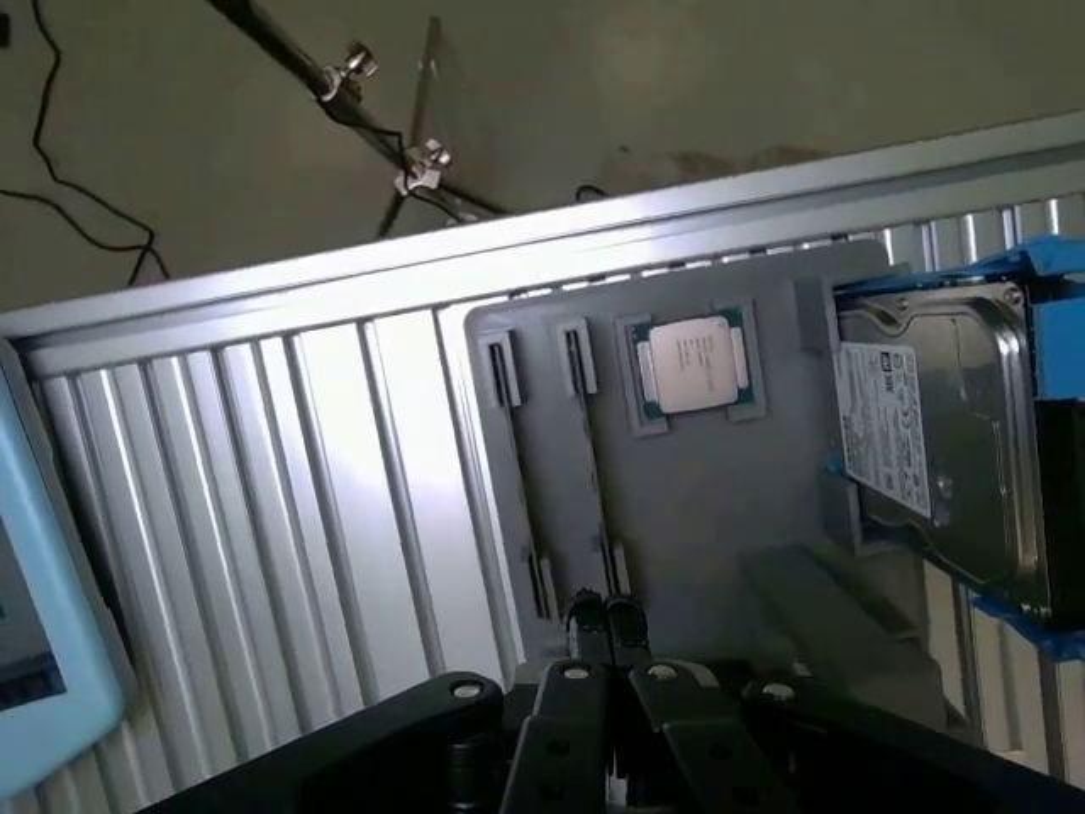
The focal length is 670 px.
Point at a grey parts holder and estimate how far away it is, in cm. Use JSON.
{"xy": [623, 499], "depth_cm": 33.3}
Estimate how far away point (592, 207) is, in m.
0.325
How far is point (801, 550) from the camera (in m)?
0.326
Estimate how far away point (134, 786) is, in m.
0.374
